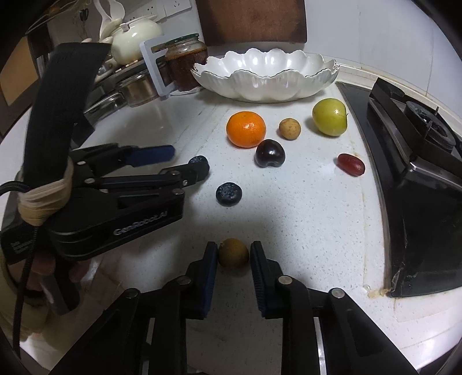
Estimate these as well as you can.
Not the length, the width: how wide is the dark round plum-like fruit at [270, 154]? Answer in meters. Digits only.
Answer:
0.028
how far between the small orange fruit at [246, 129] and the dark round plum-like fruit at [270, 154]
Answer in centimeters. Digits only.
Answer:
4.1
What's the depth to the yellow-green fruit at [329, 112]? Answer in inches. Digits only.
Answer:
6.5
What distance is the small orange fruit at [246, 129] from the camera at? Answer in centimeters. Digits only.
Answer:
17.9
